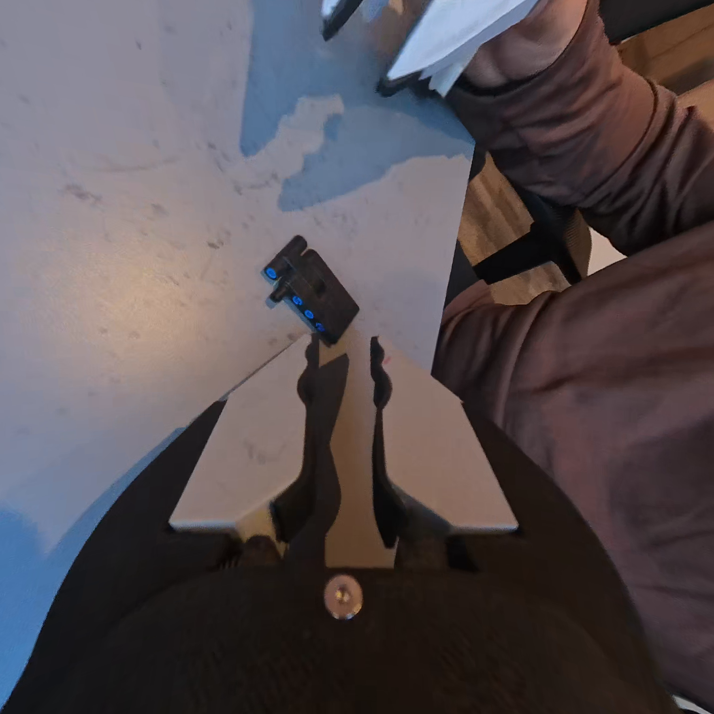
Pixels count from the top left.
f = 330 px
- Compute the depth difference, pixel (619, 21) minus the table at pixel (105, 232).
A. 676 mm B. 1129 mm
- A. 676 mm
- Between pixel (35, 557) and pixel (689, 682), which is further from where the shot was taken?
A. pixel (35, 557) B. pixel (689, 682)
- B. pixel (689, 682)
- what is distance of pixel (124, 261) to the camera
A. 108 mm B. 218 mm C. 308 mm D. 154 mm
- A. 108 mm
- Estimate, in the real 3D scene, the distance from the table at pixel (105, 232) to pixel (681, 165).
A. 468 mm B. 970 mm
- A. 468 mm
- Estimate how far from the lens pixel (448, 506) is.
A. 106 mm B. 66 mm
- B. 66 mm
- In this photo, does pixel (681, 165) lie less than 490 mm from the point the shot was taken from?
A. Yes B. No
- A. Yes
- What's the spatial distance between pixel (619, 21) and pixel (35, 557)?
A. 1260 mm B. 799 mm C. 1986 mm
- A. 1260 mm
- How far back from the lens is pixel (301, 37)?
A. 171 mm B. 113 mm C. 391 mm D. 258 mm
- A. 171 mm
